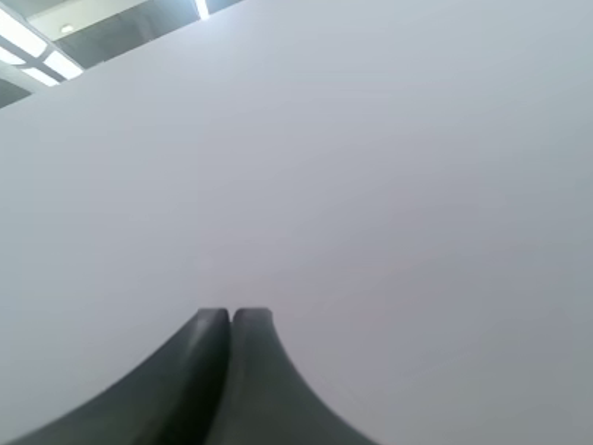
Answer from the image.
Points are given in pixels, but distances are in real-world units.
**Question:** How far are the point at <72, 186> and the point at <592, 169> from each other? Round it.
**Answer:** 46 cm

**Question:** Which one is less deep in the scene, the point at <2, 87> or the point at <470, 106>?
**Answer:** the point at <470, 106>

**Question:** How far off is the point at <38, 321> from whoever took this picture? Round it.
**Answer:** 49 cm

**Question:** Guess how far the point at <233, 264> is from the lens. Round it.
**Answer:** 49 cm

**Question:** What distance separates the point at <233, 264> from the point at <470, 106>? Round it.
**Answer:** 25 cm

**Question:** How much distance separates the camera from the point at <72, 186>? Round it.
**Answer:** 48 cm

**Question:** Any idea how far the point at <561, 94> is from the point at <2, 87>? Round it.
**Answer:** 418 cm

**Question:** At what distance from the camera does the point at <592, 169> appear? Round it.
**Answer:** 51 cm

